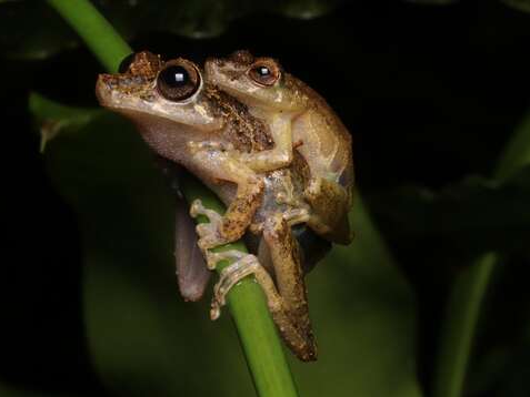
how long is the frog at <231, 177> actually, not in the image
=> 1.7in.
I'm about to grab the frog at <231, 177>. How wide is it?
=> 0.6in.
I want to know how far the frog at <231, 177> is from the camera.
=> 6.3in.
